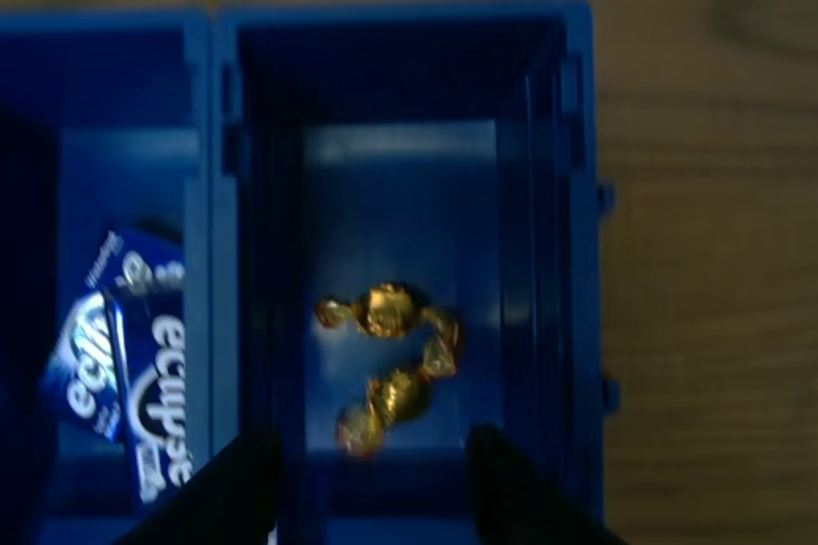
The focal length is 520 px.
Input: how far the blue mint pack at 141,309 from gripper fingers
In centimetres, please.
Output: 11.1
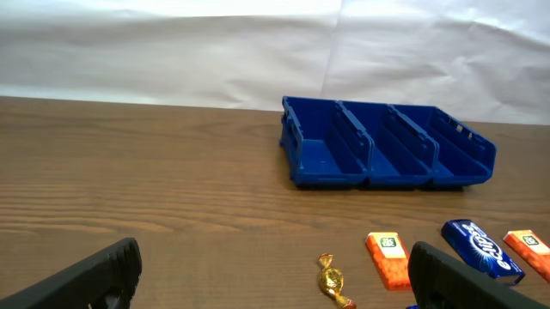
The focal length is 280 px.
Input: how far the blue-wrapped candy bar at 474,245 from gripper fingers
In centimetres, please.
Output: 31.7
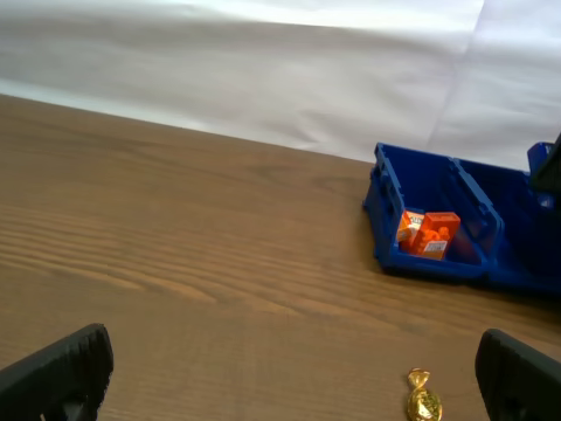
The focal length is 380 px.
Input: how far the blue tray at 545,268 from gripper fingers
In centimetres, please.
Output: 42.7
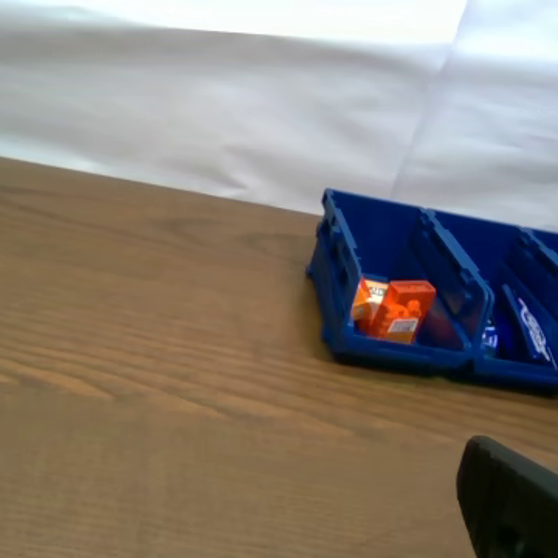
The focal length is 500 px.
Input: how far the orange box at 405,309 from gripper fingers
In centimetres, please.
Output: 32.1
